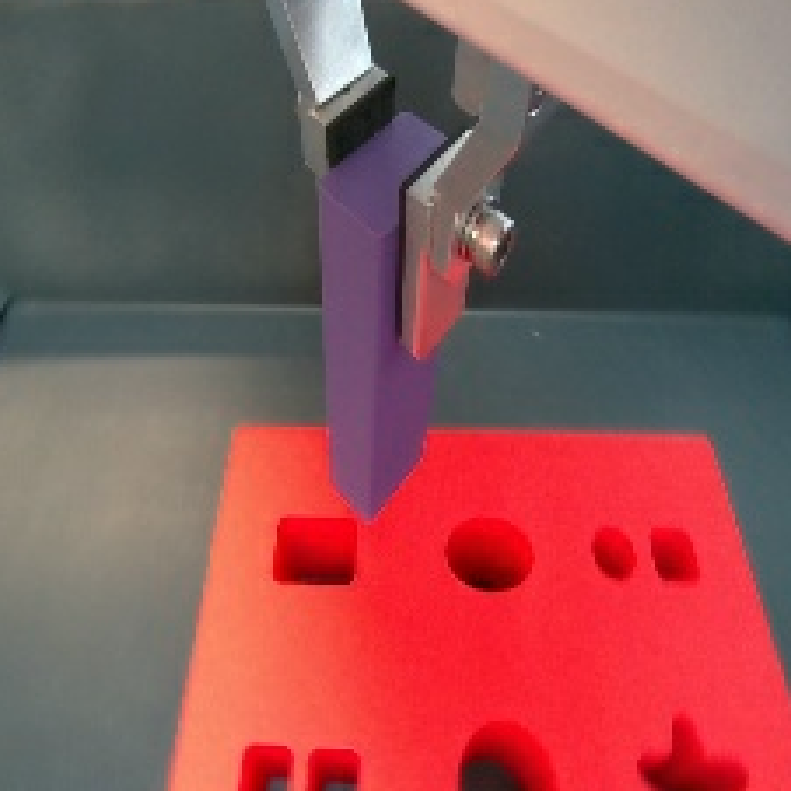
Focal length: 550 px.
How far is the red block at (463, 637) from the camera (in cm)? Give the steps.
Actual size ≈ 22.7 cm
Opposite edges: (197, 637), (768, 637)
Size in pixels = 768 - 197 = 571 px
Distance from the camera = focal length * actual size / size in pixels = 550 * 22.7 / 571 = 21.9 cm
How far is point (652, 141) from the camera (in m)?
0.066
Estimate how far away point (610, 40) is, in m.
0.064
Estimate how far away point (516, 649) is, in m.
0.215
